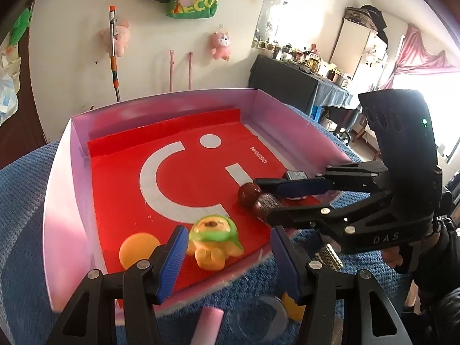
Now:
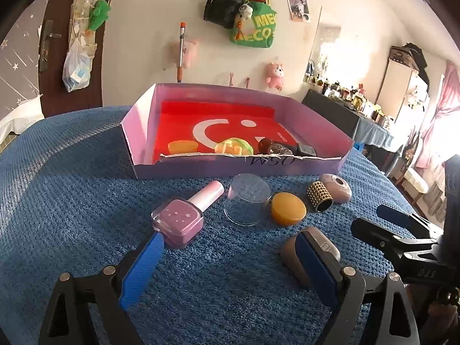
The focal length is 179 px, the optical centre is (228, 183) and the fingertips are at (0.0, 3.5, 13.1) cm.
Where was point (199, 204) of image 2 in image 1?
out of view
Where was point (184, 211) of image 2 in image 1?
out of view
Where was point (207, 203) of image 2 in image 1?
[214, 342]
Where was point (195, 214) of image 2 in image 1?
out of view
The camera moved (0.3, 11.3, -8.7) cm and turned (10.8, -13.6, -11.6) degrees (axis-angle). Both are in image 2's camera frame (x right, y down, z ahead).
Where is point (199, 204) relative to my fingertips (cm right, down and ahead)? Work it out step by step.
Same point in image 1: out of view, so can't triangulate
Depth ≈ 15.4 cm
Right of the camera = (x - centre x) * depth / focal length = (199 - 228) * 15.4 / 179 = -2.5 cm
Down from the camera = (y - centre y) * depth / focal length = (204 - 183) * 15.4 / 179 = 1.8 cm
Offset = (right, down, depth) - fingertips = (-2.5, 1.8, 15.4) - (0.0, 3.5, 13.1) = (-2.5, -1.7, 2.3) cm
Between the fingers? no
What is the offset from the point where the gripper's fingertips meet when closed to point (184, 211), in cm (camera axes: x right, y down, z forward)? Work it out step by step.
Same point in image 1: out of view, so can't triangulate
Depth ≈ 14.0 cm
Right of the camera = (x - centre x) * depth / focal length = (184 - 228) * 14.0 / 179 = -3.4 cm
Down from the camera = (y - centre y) * depth / focal length = (211 - 183) * 14.0 / 179 = 2.2 cm
Offset = (right, down, depth) - fingertips = (-3.4, 2.2, 14.0) - (0.0, 3.5, 13.1) = (-3.4, -1.3, 0.9) cm
Between the fingers? maybe
